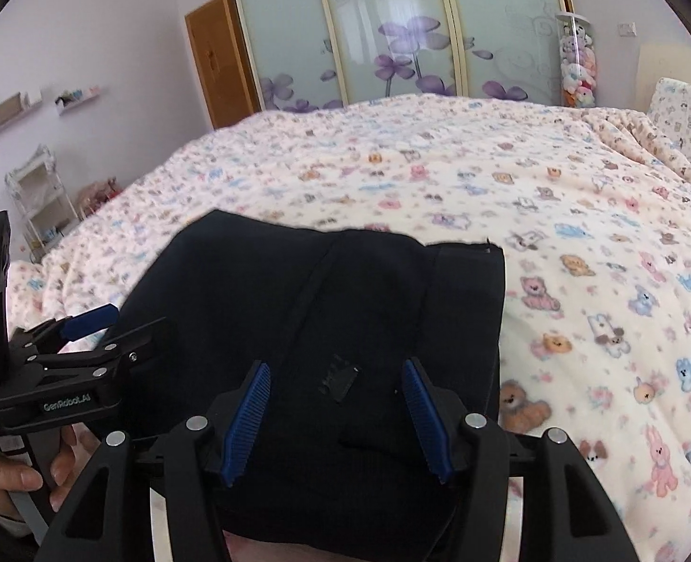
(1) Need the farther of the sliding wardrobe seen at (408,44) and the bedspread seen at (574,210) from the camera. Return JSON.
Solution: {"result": "sliding wardrobe"}
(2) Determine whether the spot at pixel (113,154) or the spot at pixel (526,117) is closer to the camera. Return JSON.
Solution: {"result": "spot at pixel (526,117)"}
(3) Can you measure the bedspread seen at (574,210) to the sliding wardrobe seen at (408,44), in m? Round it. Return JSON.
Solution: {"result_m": 1.94}
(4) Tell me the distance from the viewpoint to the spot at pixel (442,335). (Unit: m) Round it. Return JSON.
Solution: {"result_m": 0.14}
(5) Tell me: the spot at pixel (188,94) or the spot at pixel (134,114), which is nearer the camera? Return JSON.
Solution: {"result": "spot at pixel (134,114)"}
